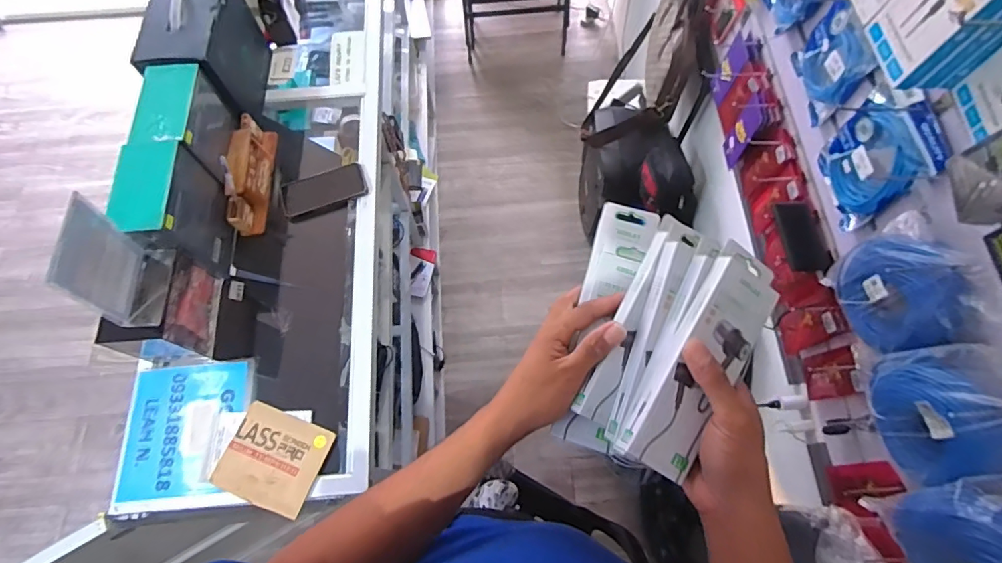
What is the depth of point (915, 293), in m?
0.696
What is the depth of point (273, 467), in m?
0.789
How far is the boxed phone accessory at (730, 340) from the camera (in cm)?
40.7
